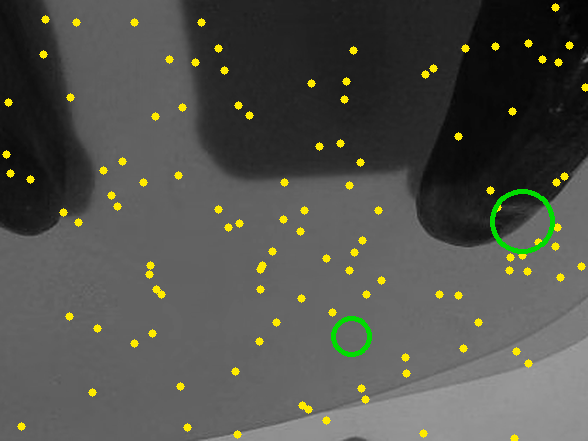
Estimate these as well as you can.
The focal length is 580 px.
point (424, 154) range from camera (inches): 4.5
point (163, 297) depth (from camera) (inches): 4.7
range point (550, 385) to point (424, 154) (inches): 5.8
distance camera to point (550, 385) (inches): 8.5
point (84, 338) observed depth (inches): 4.7
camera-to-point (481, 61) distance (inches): 3.1
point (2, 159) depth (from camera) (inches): 3.2
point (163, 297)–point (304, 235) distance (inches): 1.3
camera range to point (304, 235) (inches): 4.7
